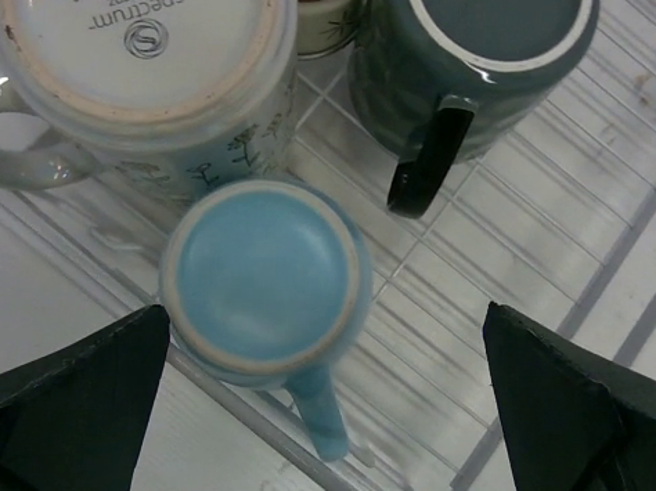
Q: need distance the dark grey mug at (480, 26) to the white mug at (134, 40)
a. 118 mm
b. 37 mm
c. 66 mm
A: a. 118 mm
Q: need distance the light blue cup at (262, 285) to the point at (467, 414)
a. 195 mm
b. 389 mm
A: a. 195 mm
Q: need distance the point at (128, 57) to the point at (436, 280)
a. 213 mm
b. 319 mm
A: a. 213 mm
Q: need distance the point at (116, 282) to the point at (86, 11)
a. 386 mm
b. 83 mm
c. 179 mm
d. 835 mm
A: c. 179 mm
Q: need distance the point at (92, 68) to the point at (324, 18)
a. 68 mm
b. 124 mm
A: b. 124 mm
Q: The dark grey mug at (480, 26) — depth?
a. 193 mm
b. 334 mm
A: a. 193 mm
